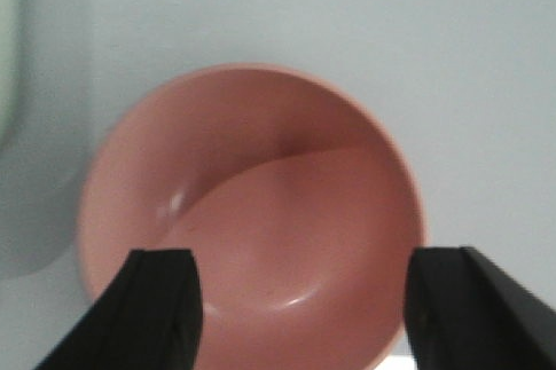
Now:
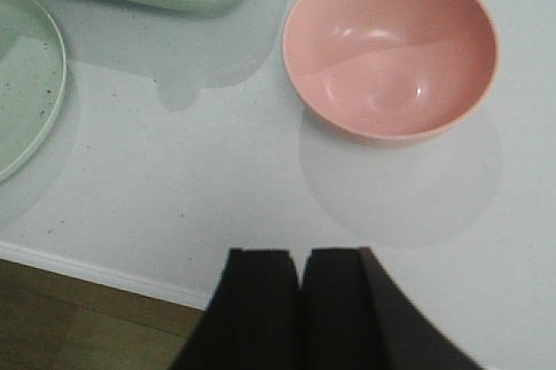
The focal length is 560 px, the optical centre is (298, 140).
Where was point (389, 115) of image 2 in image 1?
[252, 285]
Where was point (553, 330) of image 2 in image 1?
out of view
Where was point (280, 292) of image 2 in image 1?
on the gripper
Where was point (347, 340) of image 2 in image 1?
on the gripper
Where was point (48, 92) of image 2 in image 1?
out of view
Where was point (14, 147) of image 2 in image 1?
out of view
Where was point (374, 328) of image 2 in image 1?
on the gripper
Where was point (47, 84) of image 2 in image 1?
out of view
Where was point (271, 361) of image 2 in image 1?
on the gripper
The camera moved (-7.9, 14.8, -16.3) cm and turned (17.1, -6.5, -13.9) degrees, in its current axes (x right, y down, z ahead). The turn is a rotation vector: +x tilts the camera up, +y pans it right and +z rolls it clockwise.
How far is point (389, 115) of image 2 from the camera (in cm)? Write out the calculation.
In image 1: (252, 285)
Lens distortion: small
Corrected for the turn = (252, 285) rotated by (-17.1, 6.5, 13.9) degrees = (254, 471)
Shift in y = 471 - 115 = 356 px
Pixels from centre = 471 - 140 = 331 px
Depth = (focal length * move down - pixels from centre * move ahead) / shift = (560 * 14.8 - 331 * (-16.3)) / 356 = (8288 - (-5395.3)) / 356 = 13683.3 / 356 = 38.4 cm
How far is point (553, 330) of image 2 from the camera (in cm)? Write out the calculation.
In image 1: out of view, so can't triangulate
Depth by eye ~ 33.4 cm
